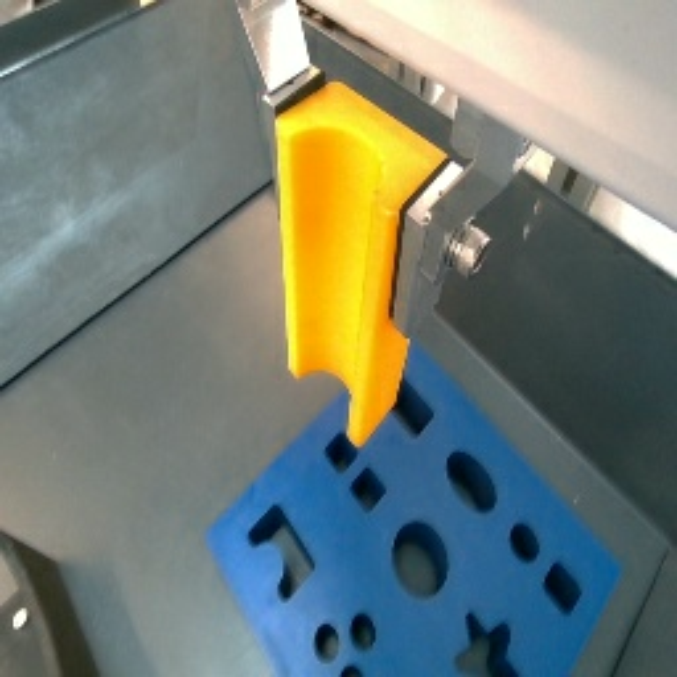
Which of the orange bar located at (345, 252) and point (78, 149) is at the greater distance from the camera?
Answer: point (78, 149)
quick check: point (448, 620) or point (527, 358) closer to cam?
Answer: point (448, 620)
Quick sanity check: point (498, 149) more than 5cm out from the camera? (Y/N)
Answer: Y
point (490, 300) or point (390, 630) nearer to camera
Answer: point (390, 630)
Distance of point (263, 241) from camera < 70cm? (Y/N)
Answer: Y
Judging from the image, how far is the orange bar located at (345, 252) from point (390, 630) in cm?
Answer: 23.2cm
